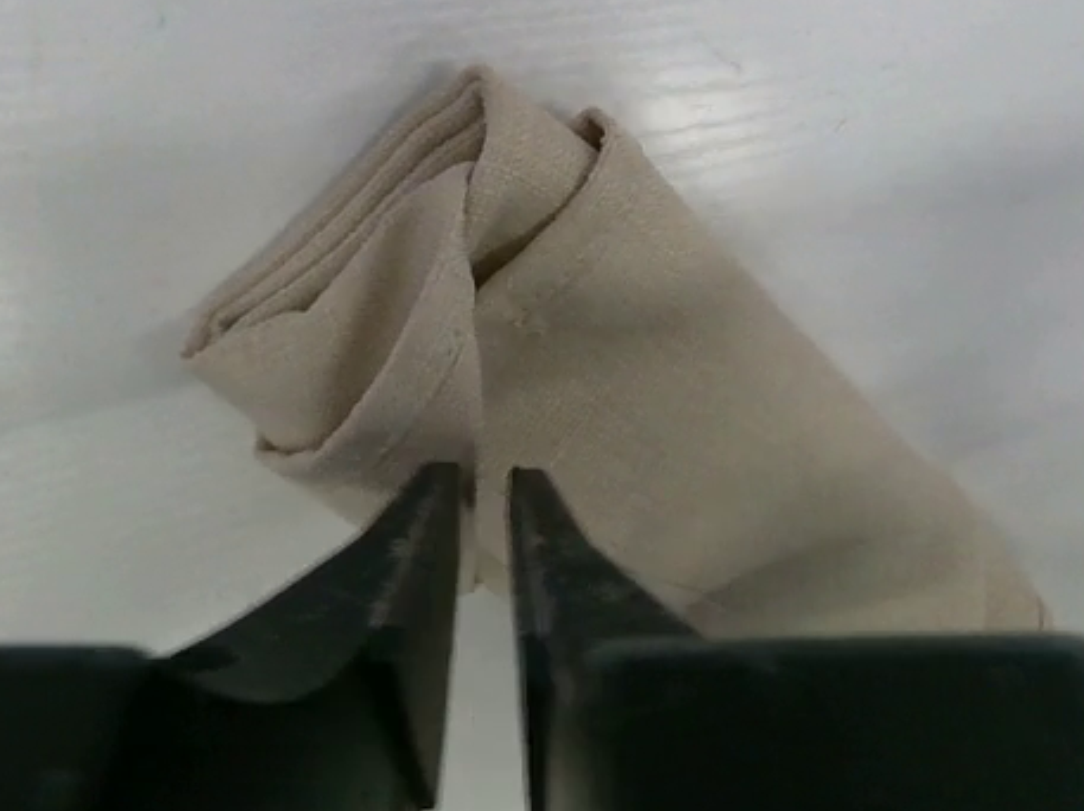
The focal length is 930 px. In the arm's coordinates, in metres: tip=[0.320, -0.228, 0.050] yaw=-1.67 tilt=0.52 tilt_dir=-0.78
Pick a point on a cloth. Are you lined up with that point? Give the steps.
Cloth: at (499, 299)
Going straight down, the gripper lands at: (453, 428)
Gap right in the picture ≈ 0.013 m
Gap up in the picture ≈ 0.017 m
Picture right, in the arm's axes = (cos(yaw), sin(yaw)) = (cos(-1.67), sin(-1.67)) = (-0.099, -0.995)
Picture up, in the arm's axes = (-sin(yaw), cos(yaw)) = (0.995, -0.099)
Move = gap right × picture right + gap up × picture up = 0.013 × (-0.099, -0.995) + 0.017 × (0.995, -0.099) = (0.016, -0.015) m
New position = tip + move = (0.320, -0.228) + (0.016, -0.015) = (0.336, -0.243) m
Distance to move = √(0.016² + (-0.015)²) = 0.022 m
Lined up (within 0.02 m)? 0.022 ≥ 0.02, so no
